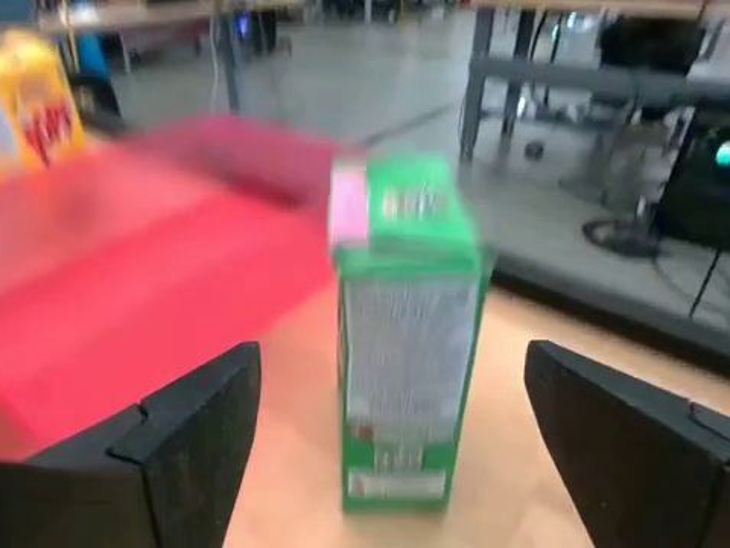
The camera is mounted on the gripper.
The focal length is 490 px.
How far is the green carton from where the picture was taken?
about 13.0 cm
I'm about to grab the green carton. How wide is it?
about 4.0 cm
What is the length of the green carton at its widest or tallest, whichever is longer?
about 13.4 cm
